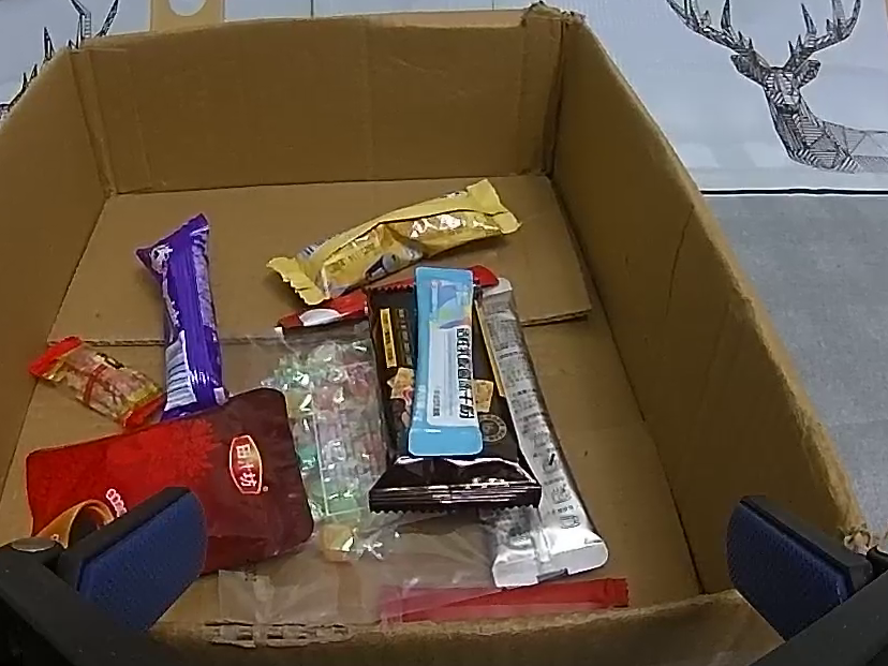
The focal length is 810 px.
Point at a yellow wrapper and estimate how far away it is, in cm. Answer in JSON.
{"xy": [398, 234], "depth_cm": 38.8}
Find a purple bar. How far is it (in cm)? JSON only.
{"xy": [190, 320], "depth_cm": 33.4}
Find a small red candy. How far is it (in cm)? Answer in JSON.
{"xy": [91, 378], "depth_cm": 32.5}
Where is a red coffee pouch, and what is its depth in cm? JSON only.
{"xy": [218, 479], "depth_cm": 27.7}
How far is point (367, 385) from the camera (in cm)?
32.3
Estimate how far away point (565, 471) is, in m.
0.292
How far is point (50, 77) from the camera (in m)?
0.365
